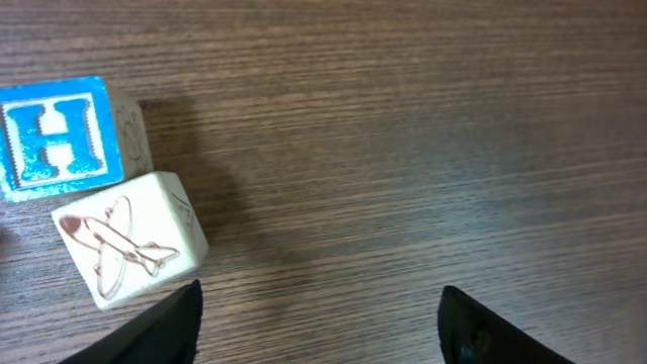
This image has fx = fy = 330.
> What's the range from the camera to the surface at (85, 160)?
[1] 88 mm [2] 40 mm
[1] 88 mm
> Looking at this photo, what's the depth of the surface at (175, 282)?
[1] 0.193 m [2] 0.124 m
[2] 0.124 m
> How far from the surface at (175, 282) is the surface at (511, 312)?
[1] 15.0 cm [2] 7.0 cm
[1] 15.0 cm
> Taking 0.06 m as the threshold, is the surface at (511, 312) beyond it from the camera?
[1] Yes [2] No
[1] Yes
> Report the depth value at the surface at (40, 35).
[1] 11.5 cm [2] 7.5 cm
[1] 11.5 cm
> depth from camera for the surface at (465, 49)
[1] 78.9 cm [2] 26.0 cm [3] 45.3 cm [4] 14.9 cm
[4] 14.9 cm
